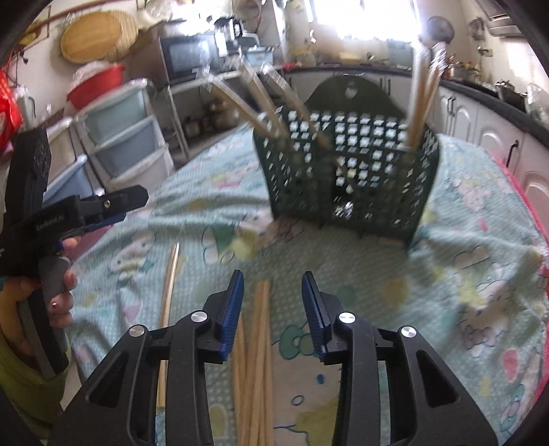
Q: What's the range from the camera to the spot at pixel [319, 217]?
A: approximately 23.9cm
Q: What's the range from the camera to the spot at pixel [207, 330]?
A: approximately 7.3cm
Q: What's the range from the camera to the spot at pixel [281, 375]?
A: approximately 13.0cm
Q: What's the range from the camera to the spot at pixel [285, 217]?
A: approximately 26.3cm
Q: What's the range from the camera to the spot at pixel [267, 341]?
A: approximately 15.0cm
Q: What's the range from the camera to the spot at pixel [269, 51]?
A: approximately 128.0cm
